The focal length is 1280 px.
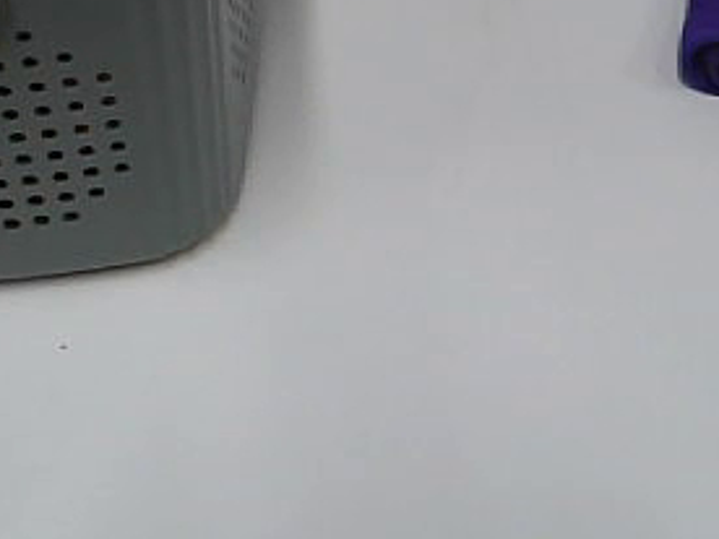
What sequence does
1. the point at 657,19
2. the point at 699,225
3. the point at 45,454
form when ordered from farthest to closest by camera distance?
the point at 657,19
the point at 699,225
the point at 45,454

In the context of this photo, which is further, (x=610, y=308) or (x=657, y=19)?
(x=657, y=19)

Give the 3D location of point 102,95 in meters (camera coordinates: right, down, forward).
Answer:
(-0.079, -0.054, 0.393)

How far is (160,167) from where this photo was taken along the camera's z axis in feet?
1.39

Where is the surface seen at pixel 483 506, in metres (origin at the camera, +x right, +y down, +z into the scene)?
(0.038, 0.074, 0.405)

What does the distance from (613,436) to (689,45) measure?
0.18m

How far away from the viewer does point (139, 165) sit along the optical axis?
0.42 metres

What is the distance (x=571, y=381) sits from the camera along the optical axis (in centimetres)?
43.6

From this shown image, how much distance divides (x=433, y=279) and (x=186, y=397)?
0.10 m

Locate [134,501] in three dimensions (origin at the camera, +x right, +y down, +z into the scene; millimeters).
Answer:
(-71, 74, 403)

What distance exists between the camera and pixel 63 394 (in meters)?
0.43

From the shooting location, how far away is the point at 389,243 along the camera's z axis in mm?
476

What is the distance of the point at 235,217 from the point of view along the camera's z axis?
1.582 ft

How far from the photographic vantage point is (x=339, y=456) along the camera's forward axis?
1.363ft

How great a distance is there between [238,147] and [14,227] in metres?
0.09

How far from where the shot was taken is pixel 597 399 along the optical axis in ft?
1.42

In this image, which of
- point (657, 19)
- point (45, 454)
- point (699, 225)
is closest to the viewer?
point (45, 454)

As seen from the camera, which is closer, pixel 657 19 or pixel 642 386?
pixel 642 386

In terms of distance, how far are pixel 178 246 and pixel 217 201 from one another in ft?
0.07

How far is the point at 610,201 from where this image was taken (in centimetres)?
49.0

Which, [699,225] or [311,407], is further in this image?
[699,225]

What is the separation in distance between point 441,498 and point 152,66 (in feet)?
0.53

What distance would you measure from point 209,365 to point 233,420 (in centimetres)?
2.4
